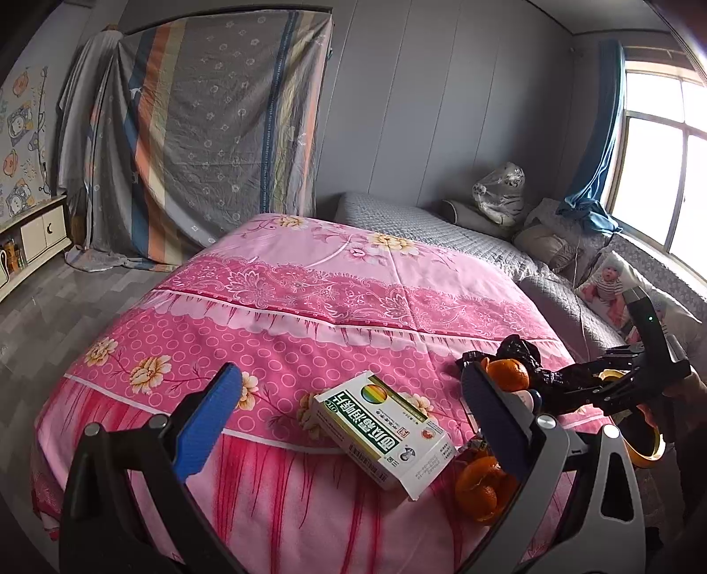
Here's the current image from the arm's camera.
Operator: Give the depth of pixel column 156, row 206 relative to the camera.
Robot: 1.28 metres
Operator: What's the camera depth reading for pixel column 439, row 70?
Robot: 1.50 metres
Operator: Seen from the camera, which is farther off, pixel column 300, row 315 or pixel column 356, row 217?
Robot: Pixel column 356, row 217
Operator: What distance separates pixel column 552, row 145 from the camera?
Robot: 1.80 metres
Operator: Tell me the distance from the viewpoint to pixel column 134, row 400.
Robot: 0.17 metres
